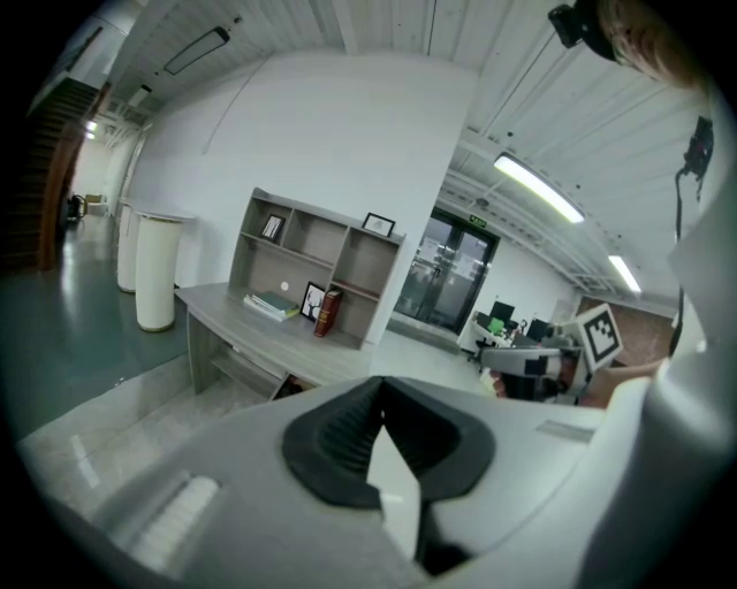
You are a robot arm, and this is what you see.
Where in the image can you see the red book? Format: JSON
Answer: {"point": [327, 313]}
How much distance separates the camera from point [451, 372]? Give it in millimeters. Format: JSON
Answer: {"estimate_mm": 2736}
